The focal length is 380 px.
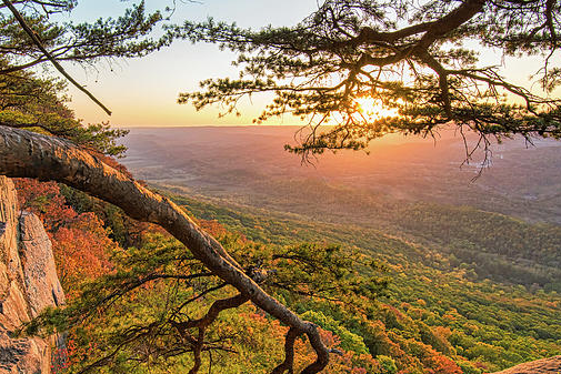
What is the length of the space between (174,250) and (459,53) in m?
4.16

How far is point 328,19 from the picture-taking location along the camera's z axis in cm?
482

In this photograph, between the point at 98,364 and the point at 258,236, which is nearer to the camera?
the point at 98,364

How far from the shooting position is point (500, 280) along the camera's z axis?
7971cm

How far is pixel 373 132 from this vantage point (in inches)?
238

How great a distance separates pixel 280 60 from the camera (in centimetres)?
513

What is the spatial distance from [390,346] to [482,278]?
56935 mm

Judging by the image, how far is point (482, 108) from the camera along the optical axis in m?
5.24

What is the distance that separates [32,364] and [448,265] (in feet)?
275

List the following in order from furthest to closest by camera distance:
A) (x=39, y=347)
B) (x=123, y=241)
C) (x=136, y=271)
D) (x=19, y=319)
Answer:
(x=123, y=241), (x=19, y=319), (x=39, y=347), (x=136, y=271)

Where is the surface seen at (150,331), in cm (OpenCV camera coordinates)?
(-133, 147, 361)

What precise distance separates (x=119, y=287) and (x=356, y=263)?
2385mm

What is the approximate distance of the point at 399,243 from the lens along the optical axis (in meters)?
84.6

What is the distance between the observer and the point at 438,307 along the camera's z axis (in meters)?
48.3

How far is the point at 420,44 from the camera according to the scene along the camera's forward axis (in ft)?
15.5

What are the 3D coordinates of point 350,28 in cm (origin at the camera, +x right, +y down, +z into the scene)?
(74, -184, 486)

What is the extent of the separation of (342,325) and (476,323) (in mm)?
23735

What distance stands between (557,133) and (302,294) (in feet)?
12.2

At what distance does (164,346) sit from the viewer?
14.4ft

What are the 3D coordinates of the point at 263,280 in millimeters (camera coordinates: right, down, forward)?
(-197, 909, 3680)

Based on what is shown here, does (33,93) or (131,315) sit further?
(33,93)

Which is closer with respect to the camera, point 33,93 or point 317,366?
point 317,366

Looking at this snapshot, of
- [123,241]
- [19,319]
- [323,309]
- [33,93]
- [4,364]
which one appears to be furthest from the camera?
[323,309]
